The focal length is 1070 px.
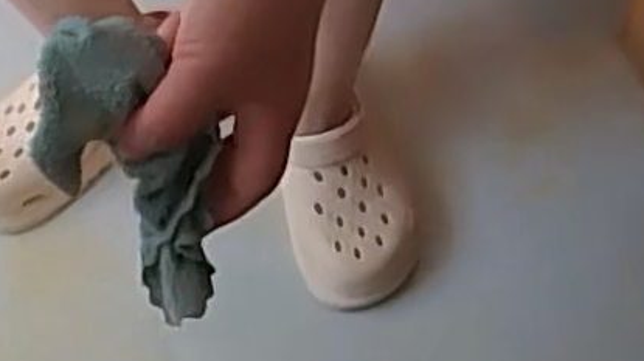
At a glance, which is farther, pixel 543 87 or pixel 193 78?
pixel 543 87

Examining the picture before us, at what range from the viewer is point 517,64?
1.097 metres

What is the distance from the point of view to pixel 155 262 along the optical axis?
0.455 m

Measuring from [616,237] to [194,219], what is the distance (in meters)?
0.657

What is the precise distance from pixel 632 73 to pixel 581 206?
0.138m

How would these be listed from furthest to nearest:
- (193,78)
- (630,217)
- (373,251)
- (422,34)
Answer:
(422,34), (630,217), (373,251), (193,78)

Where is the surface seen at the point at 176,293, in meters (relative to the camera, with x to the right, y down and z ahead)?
(-0.061, 0.048, 0.454)

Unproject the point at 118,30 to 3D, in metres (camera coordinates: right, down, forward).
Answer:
(-0.081, -0.060, 0.426)

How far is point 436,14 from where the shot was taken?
114.5 cm

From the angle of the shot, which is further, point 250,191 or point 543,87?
point 543,87

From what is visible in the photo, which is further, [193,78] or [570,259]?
[570,259]

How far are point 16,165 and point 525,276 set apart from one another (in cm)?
49.2

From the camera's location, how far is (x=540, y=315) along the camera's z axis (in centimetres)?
104.1

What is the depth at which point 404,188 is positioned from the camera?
0.920m

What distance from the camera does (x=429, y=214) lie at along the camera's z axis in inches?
37.18

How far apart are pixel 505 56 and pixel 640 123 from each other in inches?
6.44

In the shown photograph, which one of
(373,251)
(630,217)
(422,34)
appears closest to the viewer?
(373,251)

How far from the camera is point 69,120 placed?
422 millimetres

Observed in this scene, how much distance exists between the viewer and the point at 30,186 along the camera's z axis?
929 millimetres

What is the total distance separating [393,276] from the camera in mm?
896

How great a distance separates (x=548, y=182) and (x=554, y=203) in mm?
23

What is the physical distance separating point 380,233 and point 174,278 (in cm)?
45.4

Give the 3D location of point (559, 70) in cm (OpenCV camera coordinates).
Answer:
(23.9, -11.1, 107.0)
